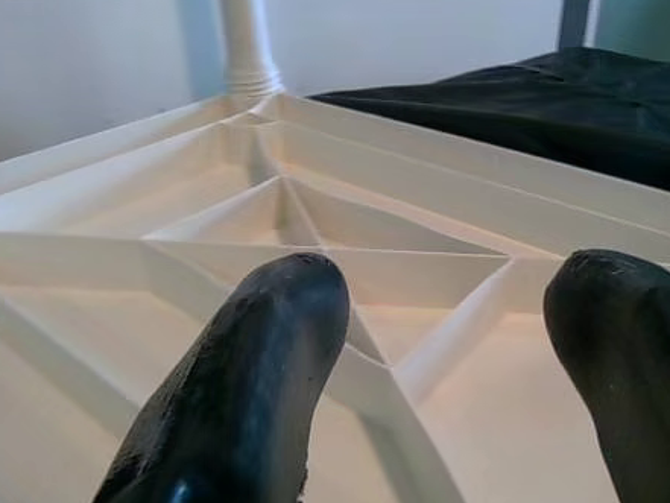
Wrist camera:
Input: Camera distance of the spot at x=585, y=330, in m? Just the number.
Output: 0.086
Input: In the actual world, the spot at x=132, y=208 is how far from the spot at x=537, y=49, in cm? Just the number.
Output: 66.1
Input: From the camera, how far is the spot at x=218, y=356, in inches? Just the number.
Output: 2.7
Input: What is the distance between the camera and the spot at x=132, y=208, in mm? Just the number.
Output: 396
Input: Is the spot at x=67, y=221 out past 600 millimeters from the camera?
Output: no
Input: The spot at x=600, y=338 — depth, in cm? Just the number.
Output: 8.0
